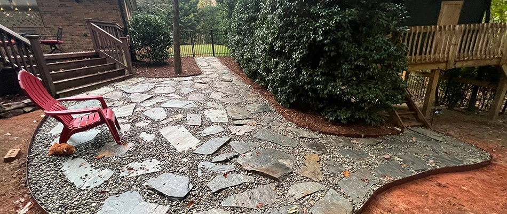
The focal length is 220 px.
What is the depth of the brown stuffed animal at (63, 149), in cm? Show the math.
Edges: (48, 149), (75, 149)
Real size ≈ 30.6 cm
Size in the image = 75 - 48 = 27 px
Depth = focal length × real size / size in the image = 220 × 30.6 / 27 = 249.3 cm
